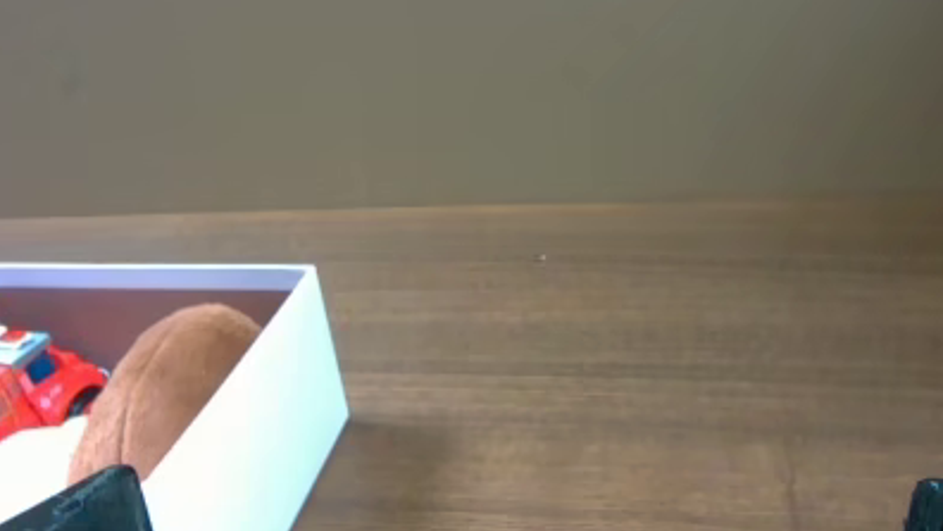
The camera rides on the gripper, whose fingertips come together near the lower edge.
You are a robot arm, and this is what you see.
Query: 5 inches forward along the gripper axis — would that still leave it short of the brown plush toy @ [172, 370]? Format: JSON
Result: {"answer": true}
Query: Which way should I jog the tool to line it up with the brown plush toy @ [172, 370], left or right? Format: JSON
Result: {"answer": "left"}
